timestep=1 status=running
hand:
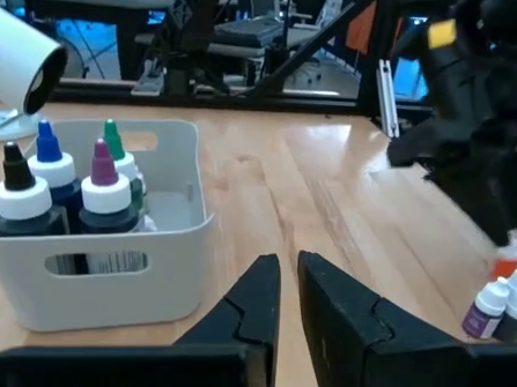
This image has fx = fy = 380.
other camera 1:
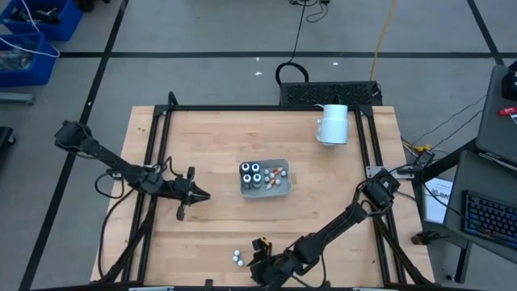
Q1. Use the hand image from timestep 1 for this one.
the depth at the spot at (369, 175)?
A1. about 51.7 centimetres

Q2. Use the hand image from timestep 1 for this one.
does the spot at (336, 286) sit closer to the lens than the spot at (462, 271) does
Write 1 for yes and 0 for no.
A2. 1

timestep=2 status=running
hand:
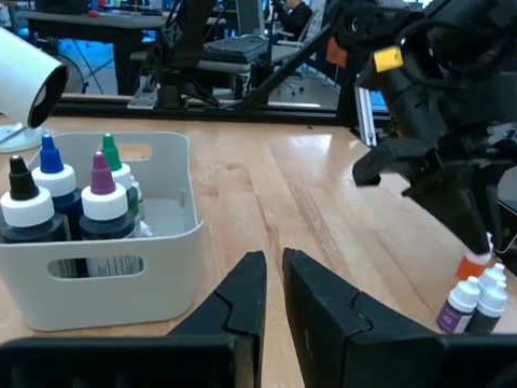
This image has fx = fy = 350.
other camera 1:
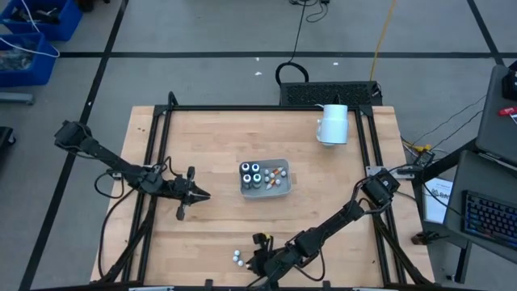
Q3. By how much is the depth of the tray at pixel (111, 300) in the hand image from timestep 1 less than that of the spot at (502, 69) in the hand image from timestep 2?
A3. 5.0 centimetres

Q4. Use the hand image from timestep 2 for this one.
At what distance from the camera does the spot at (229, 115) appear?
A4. about 73.1 centimetres

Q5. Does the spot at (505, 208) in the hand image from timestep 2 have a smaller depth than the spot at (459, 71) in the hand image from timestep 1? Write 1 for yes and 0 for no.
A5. 0

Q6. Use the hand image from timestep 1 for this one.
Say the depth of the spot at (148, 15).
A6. about 102.6 centimetres

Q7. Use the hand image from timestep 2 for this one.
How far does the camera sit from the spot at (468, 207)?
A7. about 29.8 centimetres

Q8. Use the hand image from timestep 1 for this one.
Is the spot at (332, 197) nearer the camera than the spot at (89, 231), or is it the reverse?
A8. the spot at (89, 231)

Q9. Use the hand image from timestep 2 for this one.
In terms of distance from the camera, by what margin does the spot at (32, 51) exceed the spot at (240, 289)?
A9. about 39.9 centimetres

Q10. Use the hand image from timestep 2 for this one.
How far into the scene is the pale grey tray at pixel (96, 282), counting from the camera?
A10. about 22.5 centimetres

